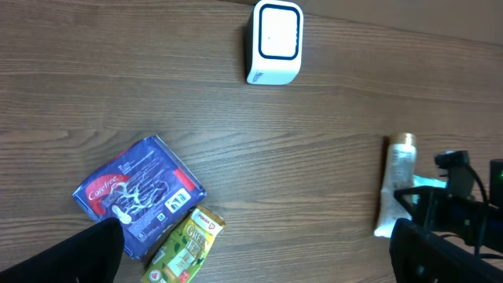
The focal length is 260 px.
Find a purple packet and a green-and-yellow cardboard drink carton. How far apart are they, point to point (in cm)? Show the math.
Purple packet: pixel (144, 189), depth ~ 34.8 cm
Green-and-yellow cardboard drink carton: pixel (182, 254), depth ~ 36.5 cm
Gap across the image ~ 10.8 cm
Depth gap = 36.5 - 34.8 = 1.7 cm
Total distance = sqrt(gap across the image**2 + depth gap**2) = sqrt(10.8**2 + 1.7**2) = 10.9 cm
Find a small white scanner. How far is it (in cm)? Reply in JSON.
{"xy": [275, 28], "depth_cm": 41.8}
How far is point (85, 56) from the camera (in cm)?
40.4
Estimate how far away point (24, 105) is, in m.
0.371
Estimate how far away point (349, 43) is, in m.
0.560
